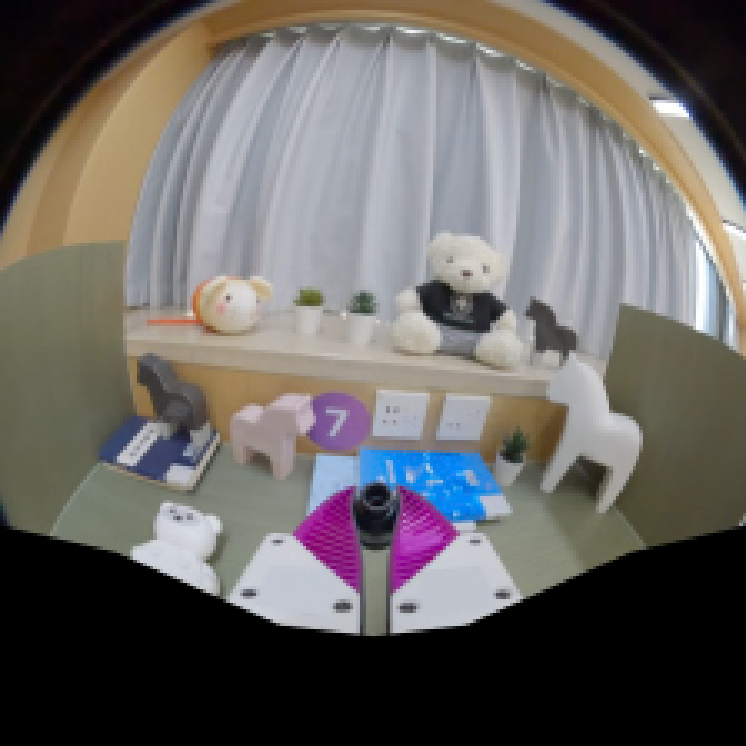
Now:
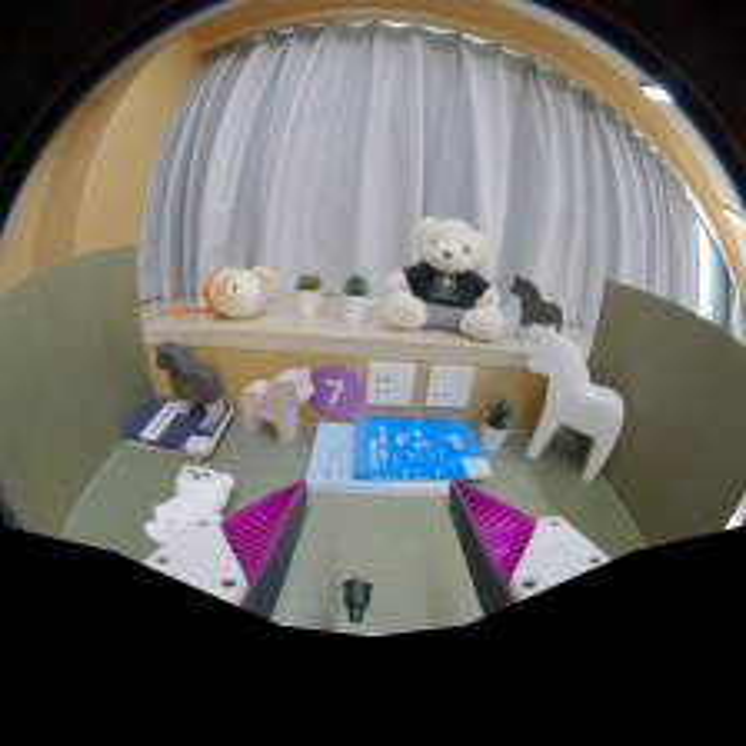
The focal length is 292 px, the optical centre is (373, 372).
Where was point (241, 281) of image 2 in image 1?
[235, 291]
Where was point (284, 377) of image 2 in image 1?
[282, 405]
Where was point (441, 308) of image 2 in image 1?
[455, 331]
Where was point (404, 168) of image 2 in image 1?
[413, 180]
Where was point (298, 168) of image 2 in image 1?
[300, 175]
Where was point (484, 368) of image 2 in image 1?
[501, 397]
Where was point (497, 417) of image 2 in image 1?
[514, 451]
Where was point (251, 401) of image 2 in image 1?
[242, 428]
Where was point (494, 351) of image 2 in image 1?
[512, 379]
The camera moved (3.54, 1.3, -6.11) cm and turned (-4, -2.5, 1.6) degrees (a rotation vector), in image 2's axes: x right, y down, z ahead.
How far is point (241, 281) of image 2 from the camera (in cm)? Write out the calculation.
In image 1: (235, 291)
Lens distortion: too large to triangulate
Depth by eye ≈ 53.9 cm
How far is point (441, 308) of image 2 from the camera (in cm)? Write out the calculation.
In image 1: (455, 331)
Lens distortion: small
With the camera's turn undone = (455, 331) rotated by (4, 2.5, -1.6) degrees = (469, 307)
Parallax in x = 469 - 441 = 28 px
Pixels from centre = 469 - 373 = 96 px
Depth = (focal length × move right - pixels from centre × move ahead) / parallax = (292 × 3.54 - 96 × (-6.11)) / 28 = (1033.68 - (-586.56)) / 28 = 1620.24 / 28 = 57.9 cm
